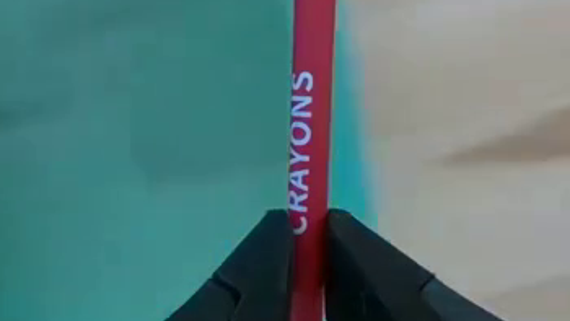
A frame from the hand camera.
direct distance the spot at (x=36, y=312)–the red crayon at (x=308, y=158) (millimeters):
213
the red crayon at (x=308, y=158) depth (millimeters):
94
distance camera to the spot at (x=36, y=312) (millimeters):
251
distance between the spot at (x=277, y=65) and the spot at (x=284, y=255) (millimeters):
156
